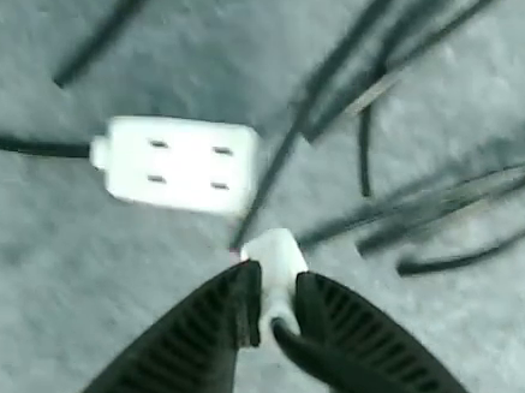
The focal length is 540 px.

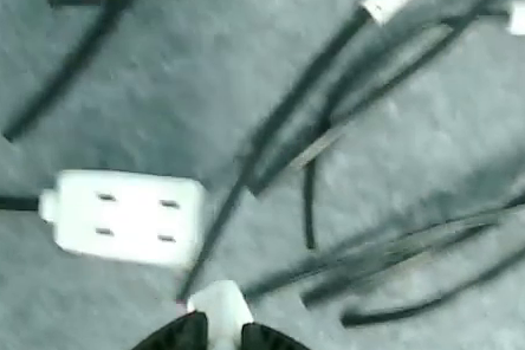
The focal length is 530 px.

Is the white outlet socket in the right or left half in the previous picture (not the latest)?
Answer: left
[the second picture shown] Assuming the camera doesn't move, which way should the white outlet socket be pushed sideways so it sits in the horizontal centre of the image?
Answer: right
